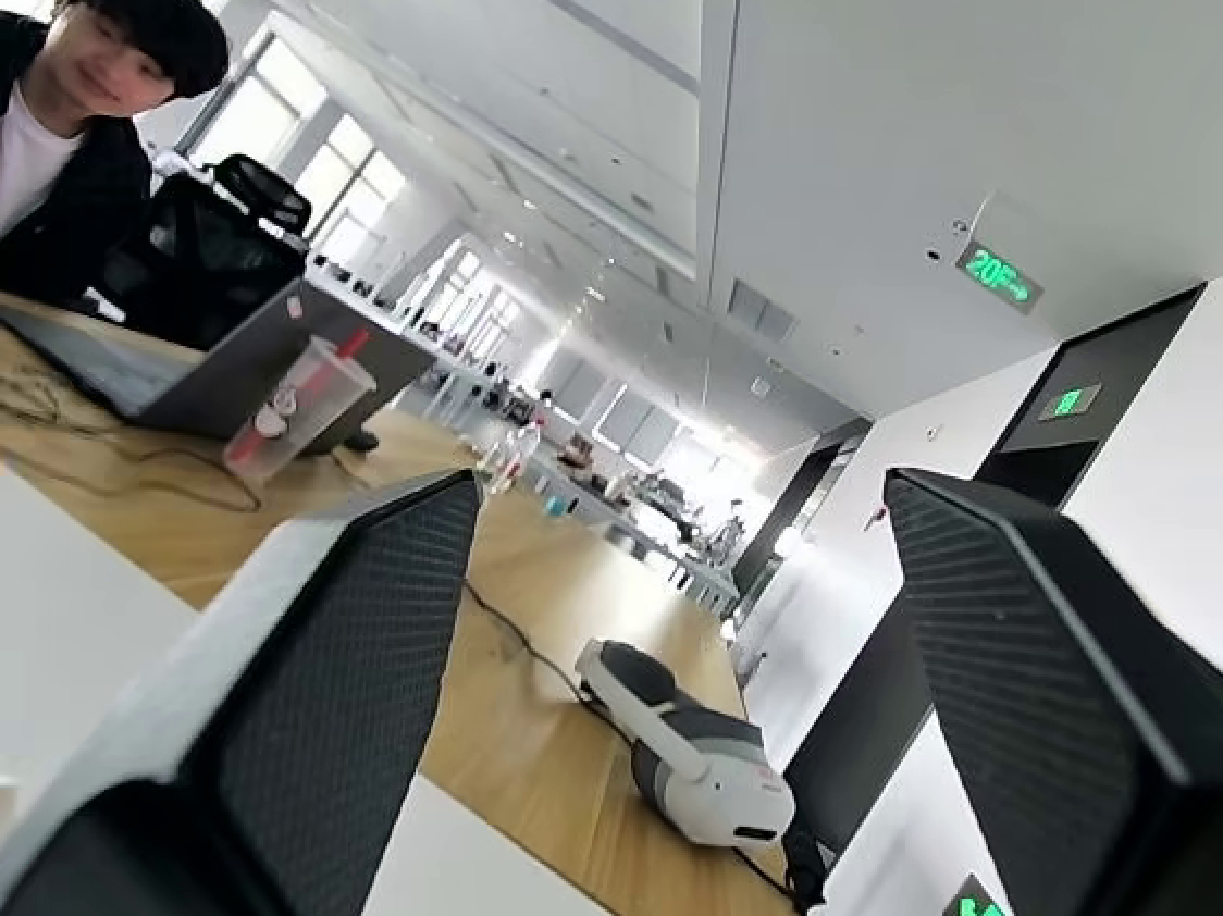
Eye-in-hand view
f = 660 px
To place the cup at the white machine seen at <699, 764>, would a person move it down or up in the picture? Down
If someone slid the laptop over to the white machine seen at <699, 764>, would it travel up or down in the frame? Down
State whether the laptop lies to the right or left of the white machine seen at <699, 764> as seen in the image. Left
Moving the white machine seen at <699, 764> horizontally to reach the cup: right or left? Left
